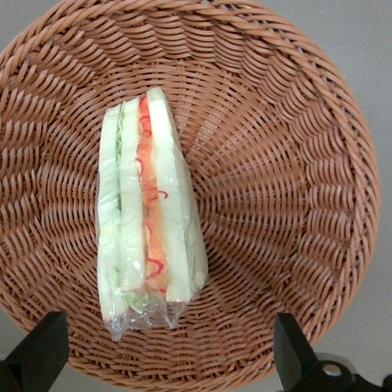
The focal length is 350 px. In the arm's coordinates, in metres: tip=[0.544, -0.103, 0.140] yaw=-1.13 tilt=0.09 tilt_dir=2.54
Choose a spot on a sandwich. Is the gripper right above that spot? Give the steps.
Sandwich: pixel (148, 215)
Going straight down, the gripper lands at: (177, 304)
Gap right in the picture ≈ -0.017 m
Gap up in the picture ≈ 0.040 m
Picture right, in the arm's axes = (cos(yaw), sin(yaw)) = (cos(-1.13), sin(-1.13)) = (0.427, -0.904)
Picture up, in the arm's axes = (-sin(yaw), cos(yaw)) = (0.904, 0.427)
Move = gap right · picture right + gap up · picture up = -0.017 · (0.427, -0.904) + 0.040 · (0.904, 0.427) = (0.029, 0.032) m
New position = tip + move = (0.544, -0.103) + (0.029, 0.032) = (0.573, -0.071) m
Distance to move = √(0.029² + 0.032²) = 0.043 m
Lined up (within 0.02 m)? 0.043 ≥ 0.02, so no
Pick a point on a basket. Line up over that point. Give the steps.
Basket: pixel (306, 164)
Going straight down, the gripper lands at: (177, 304)
Gap right in the picture ≈ 0.086 m
Gap up in the picture ≈ 0.059 m
Picture right, in the arm's axes = (cos(yaw), sin(yaw)) = (cos(-1.13), sin(-1.13)) = (0.427, -0.904)
Picture up, in the arm's axes = (-sin(yaw), cos(yaw)) = (0.904, 0.427)
Move = gap right · picture right + gap up · picture up = 0.086 · (0.427, -0.904) + 0.059 · (0.904, 0.427) = (0.090, -0.053) m
New position = tip + move = (0.544, -0.103) + (0.090, -0.053) = (0.634, -0.156) m
Distance to move = √(0.090² + (-0.053)²) = 0.104 m
Lined up already (within 0.02 m)? 0.104 ≥ 0.02, so no
